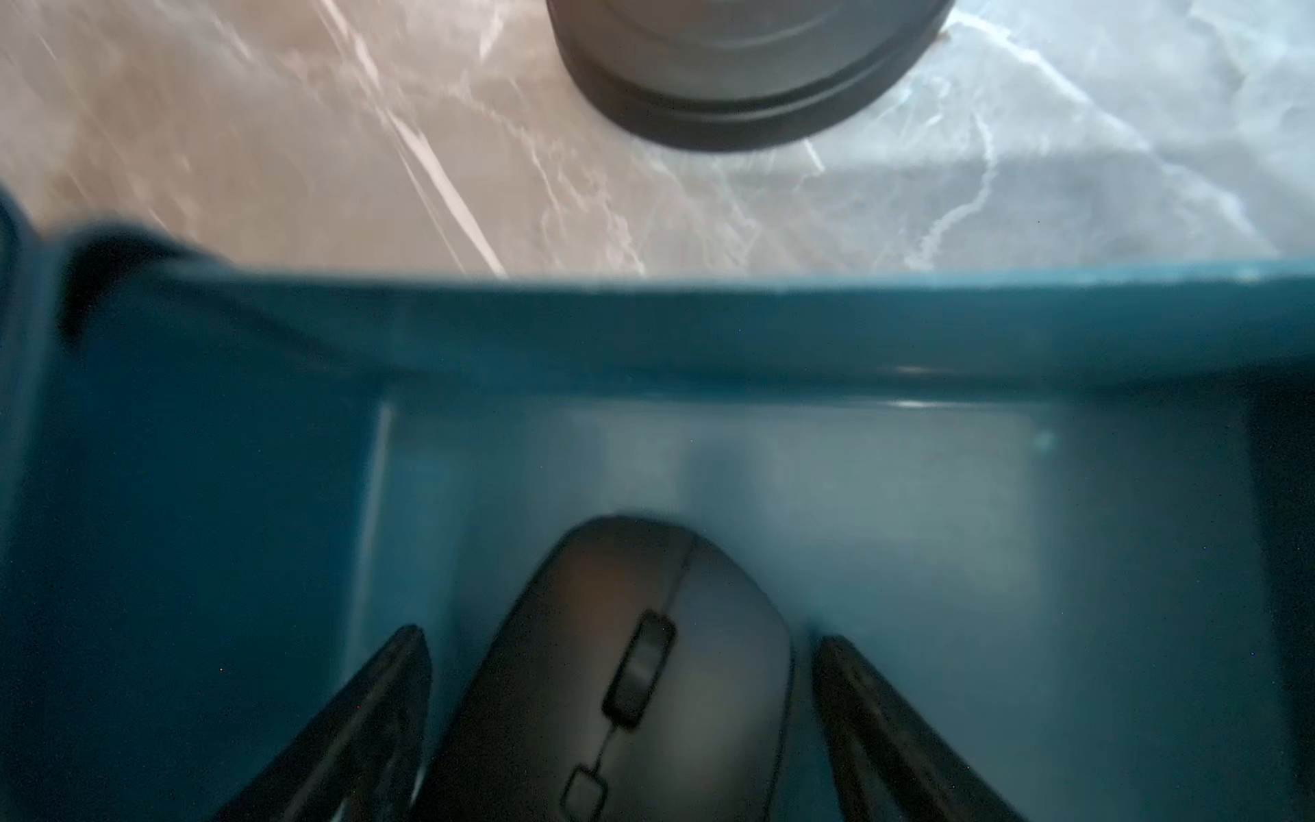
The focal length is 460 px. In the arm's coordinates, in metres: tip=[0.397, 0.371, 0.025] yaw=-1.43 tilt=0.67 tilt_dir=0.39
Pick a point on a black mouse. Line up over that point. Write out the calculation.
Black mouse: pixel (628, 683)
Spot straight below the gripper: (646, 664)
Offset right in the picture ≈ 0.000 m
Offset up in the picture ≈ 0.001 m
Picture right, in the arm's axes = (cos(yaw), sin(yaw)) = (cos(-1.43), sin(-1.43)) = (0.140, -0.990)
Picture up, in the arm's axes = (-sin(yaw), cos(yaw)) = (0.990, 0.140)
Move = offset right × picture right + offset up × picture up = 0.000 × (0.140, -0.990) + 0.001 × (0.990, 0.140) = (0.001, 0.000) m
Target = tip + move = (0.397, 0.371) + (0.001, 0.000) = (0.398, 0.371) m
Length of the move = √(0.001² + 0.000²) = 0.001 m
Lined up before the move (within 0.02 m)? 0.001 < 0.02, so yes
